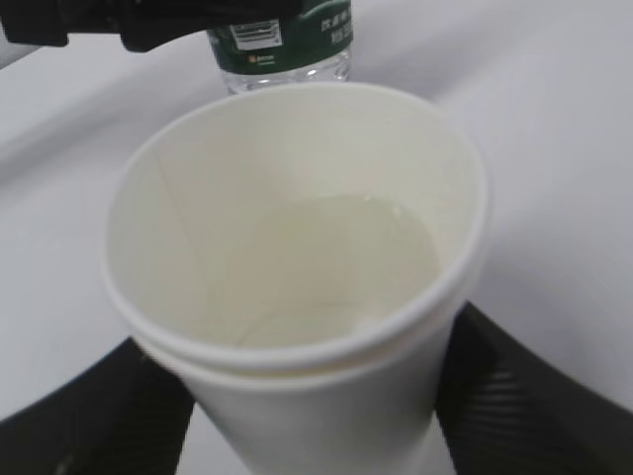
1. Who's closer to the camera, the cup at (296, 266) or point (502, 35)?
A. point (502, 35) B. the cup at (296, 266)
B.
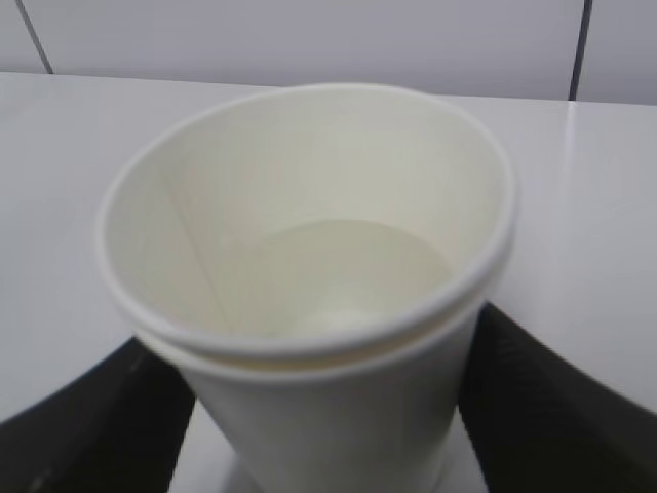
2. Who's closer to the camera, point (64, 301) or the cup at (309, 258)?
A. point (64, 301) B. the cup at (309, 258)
B.
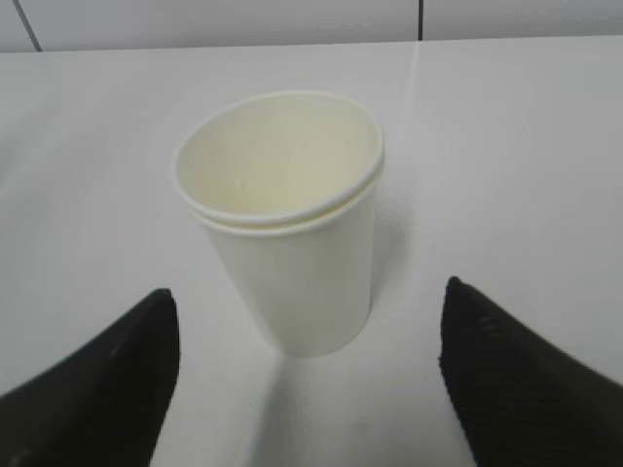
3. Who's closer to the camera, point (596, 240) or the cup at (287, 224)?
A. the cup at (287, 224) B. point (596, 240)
A.
